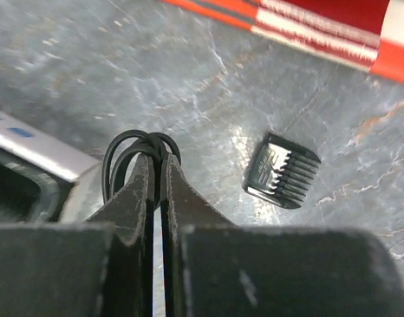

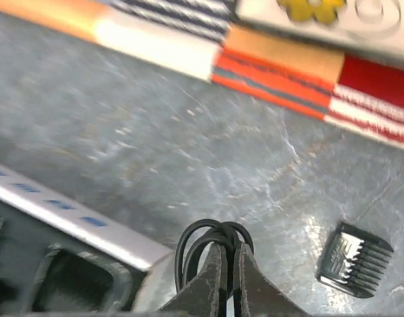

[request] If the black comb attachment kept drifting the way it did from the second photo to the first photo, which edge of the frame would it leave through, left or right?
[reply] Left
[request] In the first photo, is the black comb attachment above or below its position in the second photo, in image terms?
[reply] Above
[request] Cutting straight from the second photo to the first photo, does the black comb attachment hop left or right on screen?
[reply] Left
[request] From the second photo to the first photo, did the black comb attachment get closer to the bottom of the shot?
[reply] No
